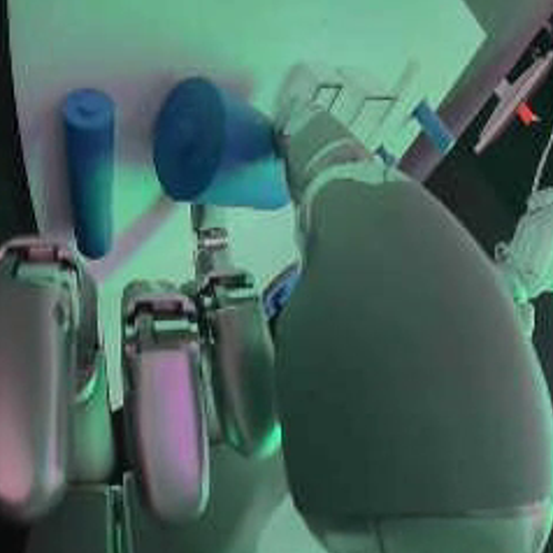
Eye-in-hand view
Quick question, how long is the blue peg (centimetres)? 4.5 centimeters.
For this image, determine the depth of the blue peg. (in centimetres) 7.4 centimeters.
